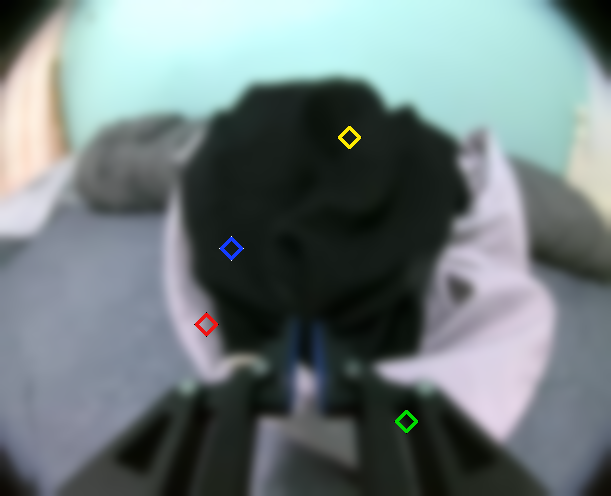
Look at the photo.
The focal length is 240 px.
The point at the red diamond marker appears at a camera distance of 0.229 m.
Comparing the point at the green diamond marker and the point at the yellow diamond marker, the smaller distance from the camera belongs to the point at the green diamond marker.
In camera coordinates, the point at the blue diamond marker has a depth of 0.200 m.
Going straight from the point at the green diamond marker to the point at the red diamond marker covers 0.216 m.
